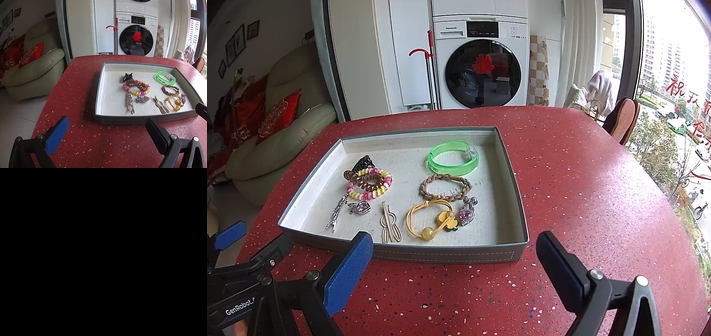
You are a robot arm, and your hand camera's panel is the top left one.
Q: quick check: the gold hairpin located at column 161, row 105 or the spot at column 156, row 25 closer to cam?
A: the gold hairpin located at column 161, row 105
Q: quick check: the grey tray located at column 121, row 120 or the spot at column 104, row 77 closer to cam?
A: the grey tray located at column 121, row 120
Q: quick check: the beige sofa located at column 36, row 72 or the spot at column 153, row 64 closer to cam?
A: the spot at column 153, row 64
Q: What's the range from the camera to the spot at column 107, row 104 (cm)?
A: 20.9 cm
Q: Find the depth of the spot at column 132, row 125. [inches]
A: 6.4 in
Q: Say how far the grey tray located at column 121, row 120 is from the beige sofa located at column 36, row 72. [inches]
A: 35.2 in
